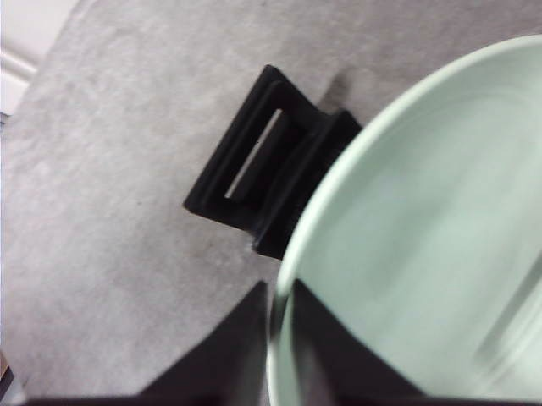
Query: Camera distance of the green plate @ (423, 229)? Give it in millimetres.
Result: 159 millimetres
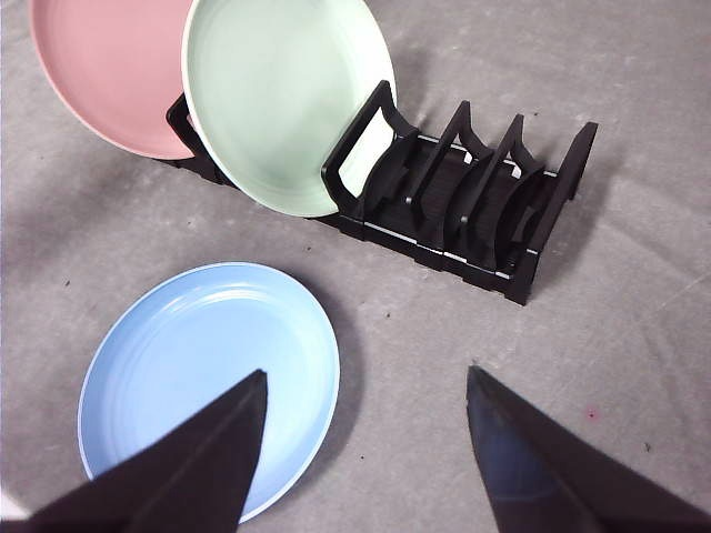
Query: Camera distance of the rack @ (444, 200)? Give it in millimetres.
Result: 414 millimetres
